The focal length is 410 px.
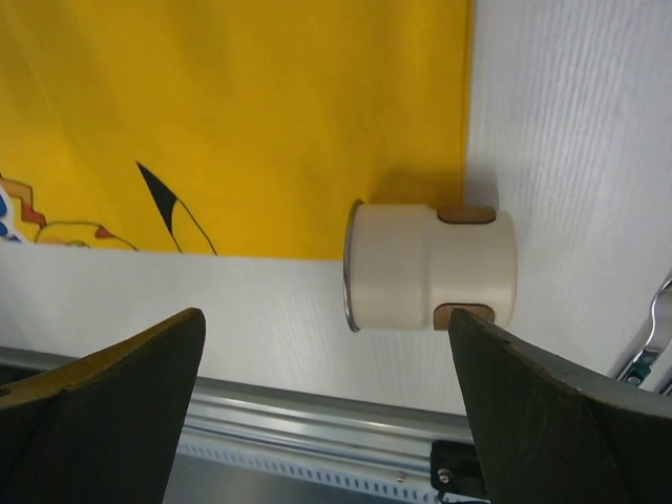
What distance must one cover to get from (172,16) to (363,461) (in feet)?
1.369

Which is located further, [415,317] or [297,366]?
[297,366]

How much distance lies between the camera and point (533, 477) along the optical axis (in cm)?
8.8

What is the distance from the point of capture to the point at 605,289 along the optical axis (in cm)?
24.9

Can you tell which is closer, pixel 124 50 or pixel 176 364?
pixel 176 364

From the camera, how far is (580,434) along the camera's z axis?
72 millimetres

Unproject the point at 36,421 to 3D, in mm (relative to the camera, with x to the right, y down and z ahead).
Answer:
(-47, 26, 64)

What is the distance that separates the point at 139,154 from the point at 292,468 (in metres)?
0.380

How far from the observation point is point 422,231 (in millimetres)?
207

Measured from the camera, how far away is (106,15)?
235 mm

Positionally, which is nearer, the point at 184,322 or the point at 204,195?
the point at 184,322

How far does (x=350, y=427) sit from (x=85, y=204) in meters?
0.312

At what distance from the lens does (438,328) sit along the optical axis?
21.3 centimetres

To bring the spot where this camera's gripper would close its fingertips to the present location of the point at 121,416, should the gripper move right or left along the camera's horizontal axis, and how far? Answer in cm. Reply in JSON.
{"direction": "left", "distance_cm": 4.4}

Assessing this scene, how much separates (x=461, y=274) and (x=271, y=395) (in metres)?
0.280

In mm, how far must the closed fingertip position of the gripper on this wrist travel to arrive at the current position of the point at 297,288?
171

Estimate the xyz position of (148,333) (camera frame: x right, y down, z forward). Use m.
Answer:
(-0.051, 0.021, 0.111)

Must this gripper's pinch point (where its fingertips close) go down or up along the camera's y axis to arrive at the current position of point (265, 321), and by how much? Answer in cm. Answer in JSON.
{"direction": "down", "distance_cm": 3.6}

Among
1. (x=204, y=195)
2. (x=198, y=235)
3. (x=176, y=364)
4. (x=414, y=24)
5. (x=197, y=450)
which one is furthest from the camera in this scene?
(x=197, y=450)

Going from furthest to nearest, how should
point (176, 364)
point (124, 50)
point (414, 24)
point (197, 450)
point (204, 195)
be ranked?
point (197, 450)
point (204, 195)
point (124, 50)
point (414, 24)
point (176, 364)

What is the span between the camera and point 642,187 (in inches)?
8.32

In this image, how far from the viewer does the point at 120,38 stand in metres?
0.241

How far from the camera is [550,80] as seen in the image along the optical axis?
195 mm

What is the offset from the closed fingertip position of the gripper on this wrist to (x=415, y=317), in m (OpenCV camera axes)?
(0.045, 0.012, 0.063)

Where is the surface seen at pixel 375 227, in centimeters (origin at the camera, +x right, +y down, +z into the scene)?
(2.0, -1.5, 21.2)

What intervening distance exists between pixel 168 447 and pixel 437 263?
0.458 ft

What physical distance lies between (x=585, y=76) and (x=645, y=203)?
0.253 feet
